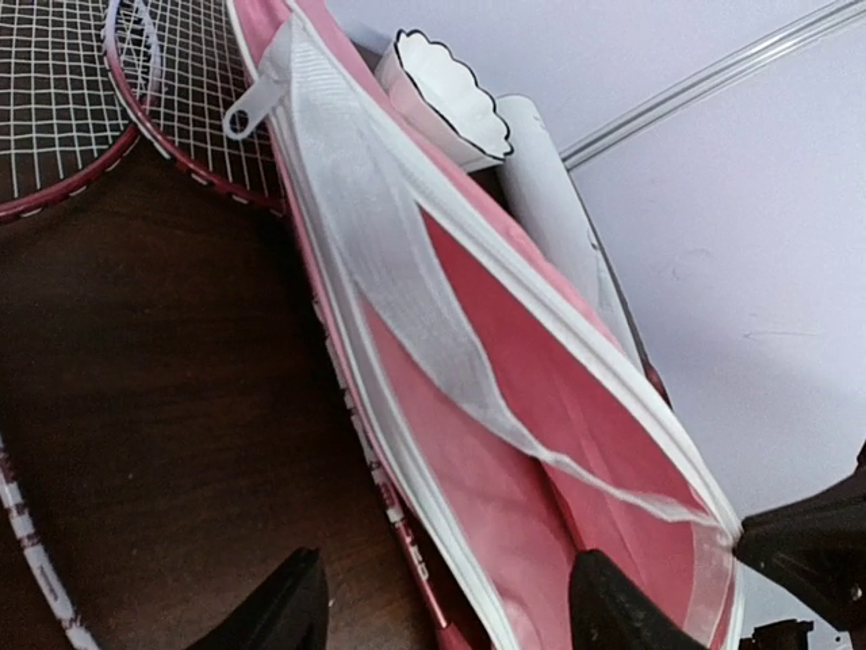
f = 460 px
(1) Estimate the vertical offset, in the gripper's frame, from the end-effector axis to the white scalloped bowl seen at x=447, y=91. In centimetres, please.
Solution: Up: 14cm
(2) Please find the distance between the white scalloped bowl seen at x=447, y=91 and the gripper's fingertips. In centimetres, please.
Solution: 40cm
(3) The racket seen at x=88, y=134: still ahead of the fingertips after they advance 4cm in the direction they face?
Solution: Yes
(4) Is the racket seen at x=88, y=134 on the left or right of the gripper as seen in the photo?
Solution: Left
